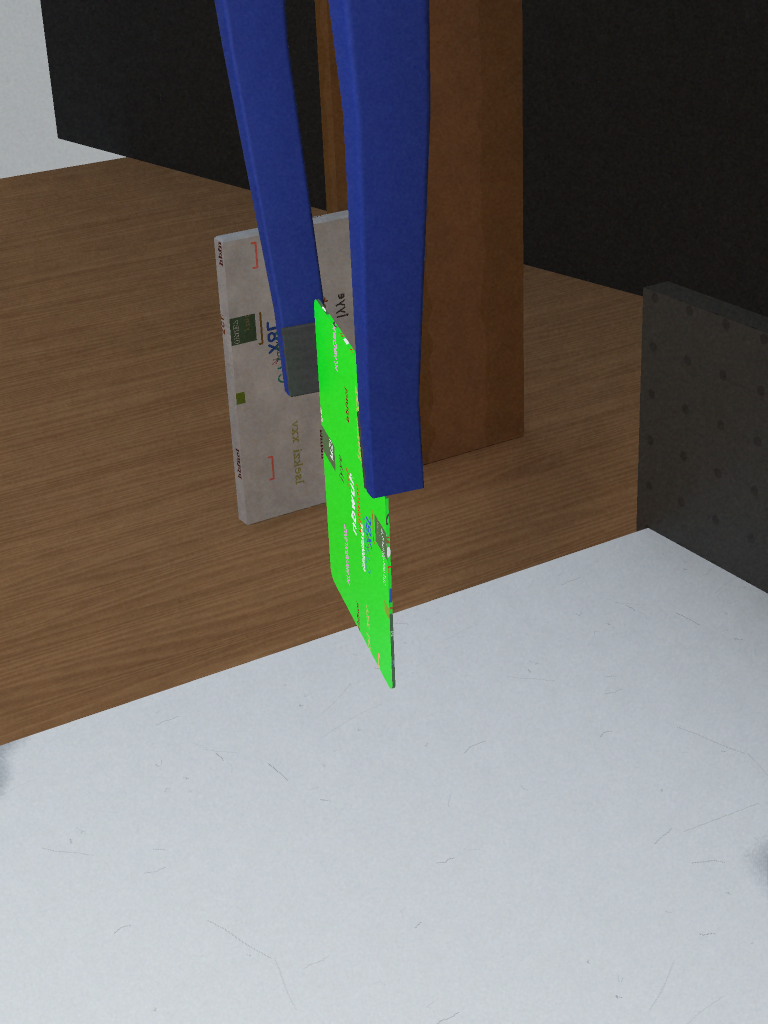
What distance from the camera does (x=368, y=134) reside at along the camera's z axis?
0.31 m

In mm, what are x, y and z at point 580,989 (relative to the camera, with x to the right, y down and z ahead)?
(83, 202, 684)

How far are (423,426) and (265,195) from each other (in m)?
2.42

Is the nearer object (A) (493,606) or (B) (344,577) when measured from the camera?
(B) (344,577)

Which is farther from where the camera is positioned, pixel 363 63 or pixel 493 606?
pixel 493 606

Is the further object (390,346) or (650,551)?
(650,551)

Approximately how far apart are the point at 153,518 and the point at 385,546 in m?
2.36

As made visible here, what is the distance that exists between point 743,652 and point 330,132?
5.813 feet

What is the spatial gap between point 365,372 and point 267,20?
0.369 ft

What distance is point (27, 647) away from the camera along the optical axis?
2.34 metres

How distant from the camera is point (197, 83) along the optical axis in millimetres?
4710

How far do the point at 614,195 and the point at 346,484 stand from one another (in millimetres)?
3339

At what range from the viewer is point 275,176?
411 millimetres

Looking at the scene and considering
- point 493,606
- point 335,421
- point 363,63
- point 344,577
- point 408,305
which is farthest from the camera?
point 493,606

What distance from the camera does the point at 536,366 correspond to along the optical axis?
10.778ft

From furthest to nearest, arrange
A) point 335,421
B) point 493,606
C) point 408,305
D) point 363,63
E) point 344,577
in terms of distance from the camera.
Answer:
point 493,606 → point 344,577 → point 335,421 → point 408,305 → point 363,63

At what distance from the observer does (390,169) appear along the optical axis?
1.036 ft

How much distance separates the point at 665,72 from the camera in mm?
3413

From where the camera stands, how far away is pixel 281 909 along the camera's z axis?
0.74 m

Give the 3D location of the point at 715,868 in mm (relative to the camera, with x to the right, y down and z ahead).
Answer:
(154, 166, 752)

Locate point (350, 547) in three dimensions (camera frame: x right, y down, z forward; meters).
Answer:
(-0.009, 0.009, 0.419)

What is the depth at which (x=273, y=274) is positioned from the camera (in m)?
0.41
